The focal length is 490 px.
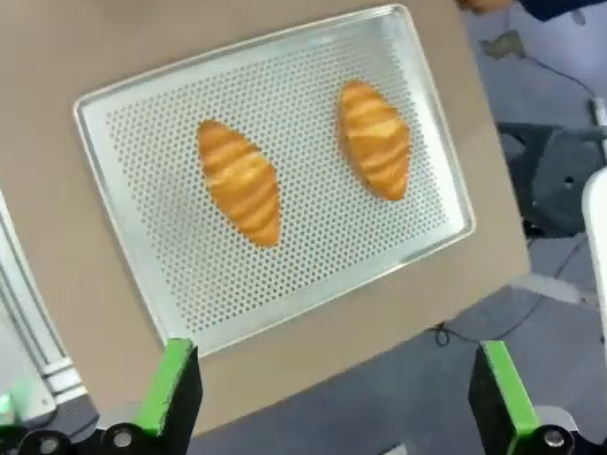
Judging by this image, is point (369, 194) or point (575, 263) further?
point (575, 263)

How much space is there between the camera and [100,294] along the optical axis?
0.50 m

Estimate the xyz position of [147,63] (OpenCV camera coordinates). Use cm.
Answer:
(-17.1, -17.5, 49.0)

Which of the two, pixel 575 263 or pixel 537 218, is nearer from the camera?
pixel 537 218

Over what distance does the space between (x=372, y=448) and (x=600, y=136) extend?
147.1cm

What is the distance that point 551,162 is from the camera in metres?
1.20

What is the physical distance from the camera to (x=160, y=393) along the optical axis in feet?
0.35

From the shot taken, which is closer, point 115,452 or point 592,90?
point 115,452

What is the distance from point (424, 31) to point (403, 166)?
0.19 m

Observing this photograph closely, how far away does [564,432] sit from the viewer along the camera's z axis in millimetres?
86

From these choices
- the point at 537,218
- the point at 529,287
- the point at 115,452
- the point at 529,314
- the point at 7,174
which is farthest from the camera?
the point at 529,314

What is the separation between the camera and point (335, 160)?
55.4 centimetres

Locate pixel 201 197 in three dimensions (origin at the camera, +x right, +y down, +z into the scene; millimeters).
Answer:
(-111, -32, 518)

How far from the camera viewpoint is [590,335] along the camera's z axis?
1.83 m

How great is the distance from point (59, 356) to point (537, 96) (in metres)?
1.78

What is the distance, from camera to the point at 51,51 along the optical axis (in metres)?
0.46

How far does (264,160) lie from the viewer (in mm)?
496

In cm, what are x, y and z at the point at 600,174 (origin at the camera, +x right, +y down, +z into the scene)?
(47.5, -8.3, 67.6)

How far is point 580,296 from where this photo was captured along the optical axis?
89.7cm

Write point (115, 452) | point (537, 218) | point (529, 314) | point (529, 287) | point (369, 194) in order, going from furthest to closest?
point (529, 314) > point (537, 218) > point (529, 287) > point (369, 194) > point (115, 452)

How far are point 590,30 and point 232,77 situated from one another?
1.93 metres

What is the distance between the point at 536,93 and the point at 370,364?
3.884ft

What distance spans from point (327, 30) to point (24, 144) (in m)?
0.37
